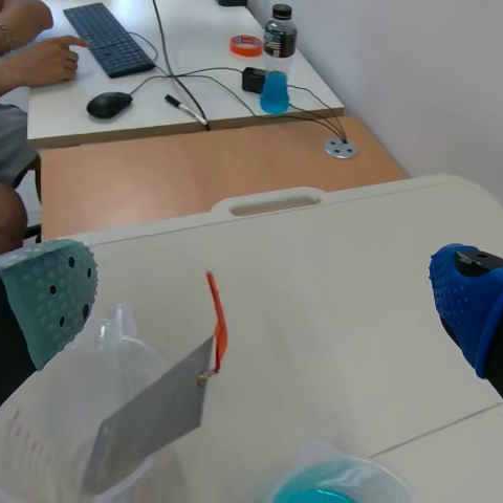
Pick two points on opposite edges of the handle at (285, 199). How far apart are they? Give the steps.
Actual size: about 13.5 cm
Edge pixels: (211, 211), (329, 193)
Size in the image = sqrt((329 - 211)^2 + (211 - 193)^2) = 119 px
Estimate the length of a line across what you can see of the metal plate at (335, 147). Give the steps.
Actual size: about 6.9 cm
Edge pixels: (325, 145), (356, 151)
Size in the image = sqrt((356 - 325)^2 + (151 - 145)^2) = 32 px
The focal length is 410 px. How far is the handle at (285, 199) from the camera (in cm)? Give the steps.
Distance from the camera = focal length * actual size / size in the image = 410 * 13.5 / 119 = 46.5 cm
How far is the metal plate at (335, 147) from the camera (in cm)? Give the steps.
Distance from the camera = focal length * actual size / size in the image = 410 * 6.9 / 32 = 88.4 cm
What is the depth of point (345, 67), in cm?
100.1
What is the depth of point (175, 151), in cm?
82.4
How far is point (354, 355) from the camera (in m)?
0.345
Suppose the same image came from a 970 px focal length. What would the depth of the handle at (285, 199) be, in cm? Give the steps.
Distance from the camera = focal length * actual size / size in the image = 970 * 13.5 / 119 = 110.0 cm
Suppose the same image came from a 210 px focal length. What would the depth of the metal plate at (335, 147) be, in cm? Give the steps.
Distance from the camera = focal length * actual size / size in the image = 210 * 6.9 / 32 = 45.3 cm
